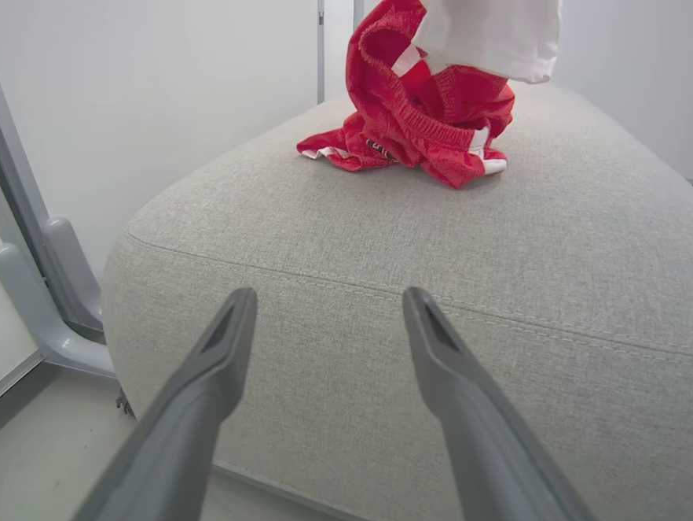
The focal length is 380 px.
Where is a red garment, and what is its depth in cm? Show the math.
Position in the image: (434, 107)
Edge pixels: (346, 70), (490, 142)
Apparent size = sqrt((490 - 346)^2 + (142 - 70)^2) = 161 px
Physical size ≈ 12.6 cm
Depth = focal length * physical size / apparent size = 380 * 12.6 / 161 = 29.7 cm
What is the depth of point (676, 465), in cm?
20.2
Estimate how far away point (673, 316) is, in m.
0.211
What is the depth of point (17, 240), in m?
0.488
